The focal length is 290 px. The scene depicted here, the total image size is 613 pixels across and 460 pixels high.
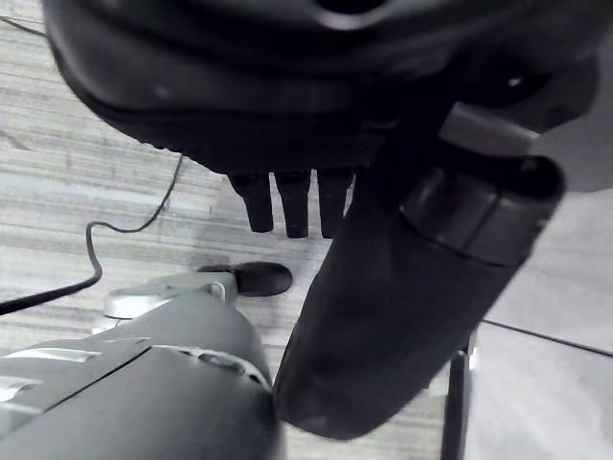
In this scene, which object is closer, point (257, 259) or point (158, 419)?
point (158, 419)

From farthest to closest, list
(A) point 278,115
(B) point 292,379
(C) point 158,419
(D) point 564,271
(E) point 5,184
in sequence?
(E) point 5,184, (D) point 564,271, (C) point 158,419, (B) point 292,379, (A) point 278,115

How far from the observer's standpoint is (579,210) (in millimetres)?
433

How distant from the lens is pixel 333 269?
0.060 m

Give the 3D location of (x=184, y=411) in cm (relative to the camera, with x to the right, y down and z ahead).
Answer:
(-4.8, 6.1, 10.4)

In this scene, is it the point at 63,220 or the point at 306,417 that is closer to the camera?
the point at 306,417

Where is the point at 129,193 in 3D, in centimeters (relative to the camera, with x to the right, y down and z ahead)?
(-37.5, -9.5, 57.2)

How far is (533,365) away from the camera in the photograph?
464 mm

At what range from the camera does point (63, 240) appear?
558 millimetres

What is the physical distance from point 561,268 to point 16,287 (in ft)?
3.154

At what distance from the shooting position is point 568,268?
436 mm

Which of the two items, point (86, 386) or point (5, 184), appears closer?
point (86, 386)

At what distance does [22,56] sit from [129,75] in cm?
79.5

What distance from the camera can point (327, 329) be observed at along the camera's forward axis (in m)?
0.064

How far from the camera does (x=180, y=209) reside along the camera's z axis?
0.582 m

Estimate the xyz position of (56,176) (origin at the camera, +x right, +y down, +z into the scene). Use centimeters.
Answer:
(-50.9, -12.4, 55.7)

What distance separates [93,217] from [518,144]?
0.703 meters

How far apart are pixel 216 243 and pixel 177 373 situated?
1.635 ft

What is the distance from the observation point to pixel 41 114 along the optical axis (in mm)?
554

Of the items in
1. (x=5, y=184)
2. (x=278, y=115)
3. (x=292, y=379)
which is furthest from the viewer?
(x=5, y=184)

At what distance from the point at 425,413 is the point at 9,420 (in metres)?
0.792

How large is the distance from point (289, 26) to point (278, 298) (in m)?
0.595

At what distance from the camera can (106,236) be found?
22.23 inches
